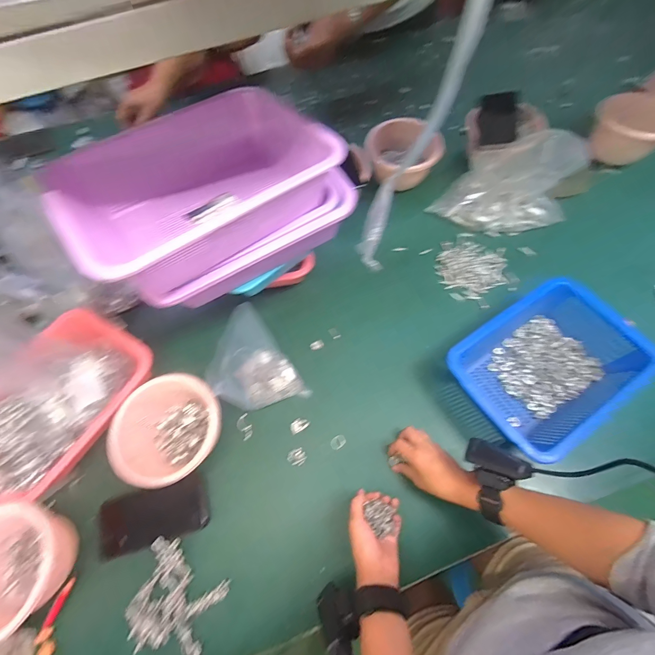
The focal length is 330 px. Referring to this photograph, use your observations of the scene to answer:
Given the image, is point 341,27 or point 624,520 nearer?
point 624,520

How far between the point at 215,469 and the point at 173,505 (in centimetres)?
7.4

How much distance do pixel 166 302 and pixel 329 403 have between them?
299 millimetres

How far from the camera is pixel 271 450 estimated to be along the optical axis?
536 mm

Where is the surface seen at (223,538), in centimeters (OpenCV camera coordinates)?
(-15.6, 31.8, 49.2)

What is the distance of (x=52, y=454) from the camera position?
18.70 inches

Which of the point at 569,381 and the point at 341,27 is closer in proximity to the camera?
the point at 569,381

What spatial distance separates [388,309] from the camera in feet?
2.016

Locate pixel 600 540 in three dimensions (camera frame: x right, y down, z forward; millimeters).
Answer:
(259, 202, 309)

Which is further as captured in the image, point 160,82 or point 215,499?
point 160,82

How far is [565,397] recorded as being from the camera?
0.518 metres

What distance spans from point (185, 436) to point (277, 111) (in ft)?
1.670

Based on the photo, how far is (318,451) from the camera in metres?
0.530

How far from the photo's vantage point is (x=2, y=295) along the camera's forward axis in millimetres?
603

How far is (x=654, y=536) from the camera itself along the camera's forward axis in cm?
28.2

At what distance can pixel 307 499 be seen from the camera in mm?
511

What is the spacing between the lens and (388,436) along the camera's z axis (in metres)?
0.529

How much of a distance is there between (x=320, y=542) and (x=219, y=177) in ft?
1.858

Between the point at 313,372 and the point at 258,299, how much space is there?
6.58 inches

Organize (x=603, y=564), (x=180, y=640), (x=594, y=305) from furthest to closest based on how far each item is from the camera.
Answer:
(x=594, y=305), (x=180, y=640), (x=603, y=564)

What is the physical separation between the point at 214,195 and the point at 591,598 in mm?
649

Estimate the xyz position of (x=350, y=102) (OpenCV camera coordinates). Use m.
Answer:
(0.061, -0.614, 0.888)

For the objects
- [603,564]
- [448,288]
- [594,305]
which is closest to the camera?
[603,564]
